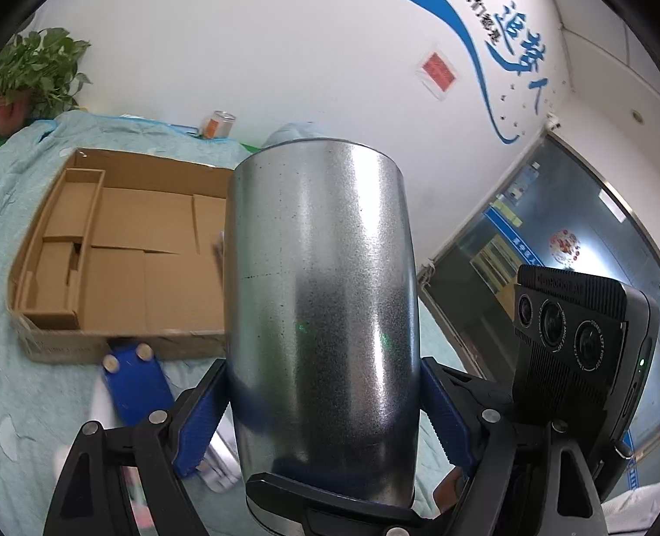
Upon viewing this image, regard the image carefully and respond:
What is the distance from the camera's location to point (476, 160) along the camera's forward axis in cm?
173.7

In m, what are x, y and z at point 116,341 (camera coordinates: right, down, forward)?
(-0.237, 0.077, 0.222)

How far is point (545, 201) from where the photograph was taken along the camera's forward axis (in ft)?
6.257

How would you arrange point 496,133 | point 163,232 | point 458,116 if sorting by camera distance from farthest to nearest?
point 496,133 > point 458,116 > point 163,232

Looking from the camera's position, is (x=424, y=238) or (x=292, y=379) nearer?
(x=292, y=379)

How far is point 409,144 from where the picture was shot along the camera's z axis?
1367 millimetres

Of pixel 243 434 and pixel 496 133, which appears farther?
pixel 496 133

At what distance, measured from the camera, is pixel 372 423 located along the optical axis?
7.9 cm

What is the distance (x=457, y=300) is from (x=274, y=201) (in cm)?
280.8

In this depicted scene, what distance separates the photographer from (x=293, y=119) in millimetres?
987

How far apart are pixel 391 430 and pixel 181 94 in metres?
1.048

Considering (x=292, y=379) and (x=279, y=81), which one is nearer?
(x=292, y=379)

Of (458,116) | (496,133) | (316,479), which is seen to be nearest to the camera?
(316,479)

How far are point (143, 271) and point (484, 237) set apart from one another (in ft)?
9.036

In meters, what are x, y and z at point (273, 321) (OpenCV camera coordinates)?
(-0.019, 0.017, 0.086)

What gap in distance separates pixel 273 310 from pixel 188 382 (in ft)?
0.950

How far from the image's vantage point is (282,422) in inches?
3.13

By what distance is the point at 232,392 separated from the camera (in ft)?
0.310

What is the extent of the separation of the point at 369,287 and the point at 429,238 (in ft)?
7.993

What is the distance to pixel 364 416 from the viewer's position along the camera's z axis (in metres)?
0.079

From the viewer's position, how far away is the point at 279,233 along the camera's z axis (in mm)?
91

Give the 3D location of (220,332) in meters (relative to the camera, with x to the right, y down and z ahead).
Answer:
(-0.136, 0.079, 0.310)

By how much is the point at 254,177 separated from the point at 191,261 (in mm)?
381
